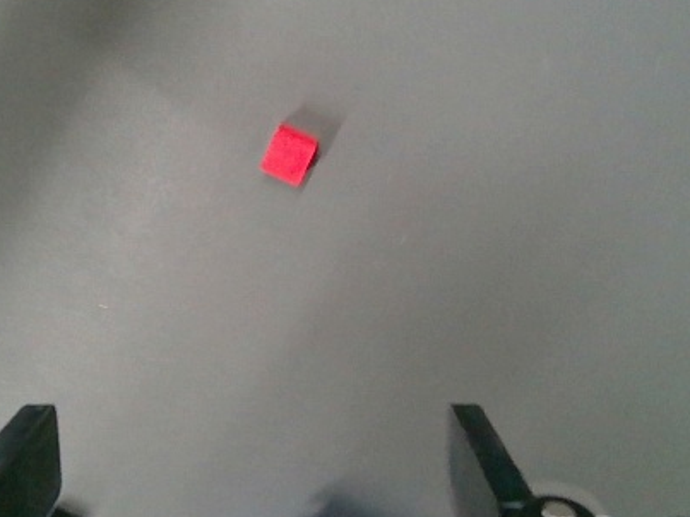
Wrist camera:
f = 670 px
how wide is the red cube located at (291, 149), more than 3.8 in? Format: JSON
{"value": false}
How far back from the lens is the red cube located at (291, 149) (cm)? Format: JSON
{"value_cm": 55.4}
